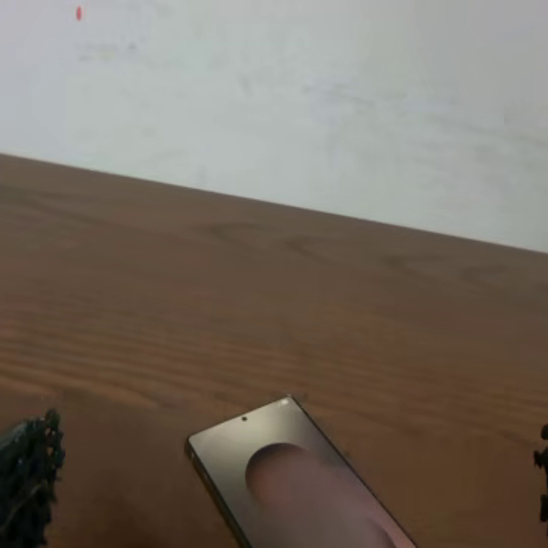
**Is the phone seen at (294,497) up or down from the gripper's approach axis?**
Move down.

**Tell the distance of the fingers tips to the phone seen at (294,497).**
Close to 190 millimeters.

